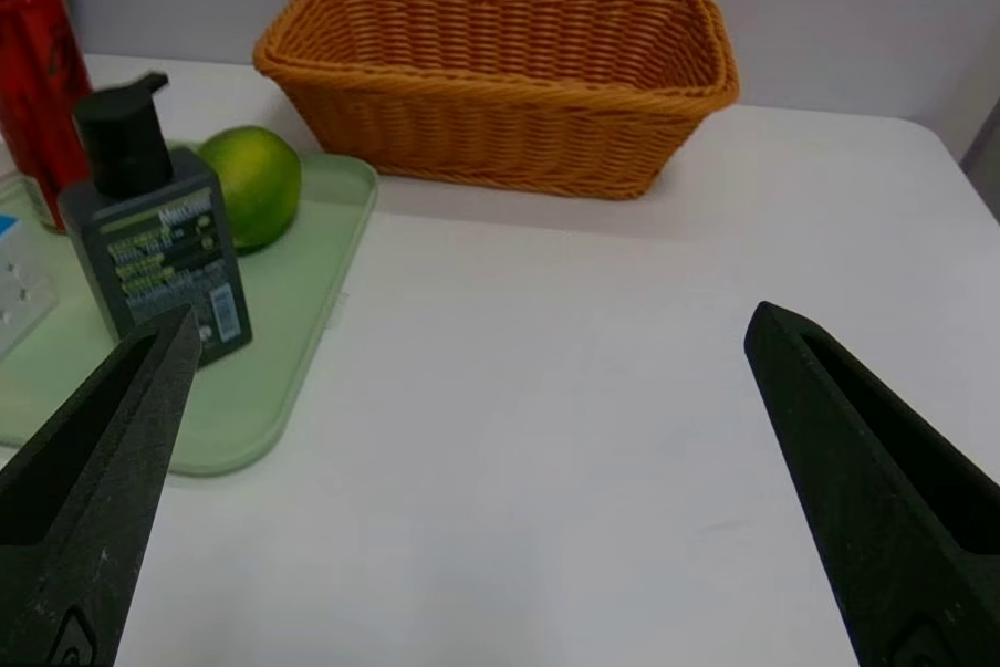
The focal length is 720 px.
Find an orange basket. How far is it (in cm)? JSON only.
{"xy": [528, 100], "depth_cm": 40.3}
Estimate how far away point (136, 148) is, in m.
0.280
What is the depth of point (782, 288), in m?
0.410
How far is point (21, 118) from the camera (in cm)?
38.6
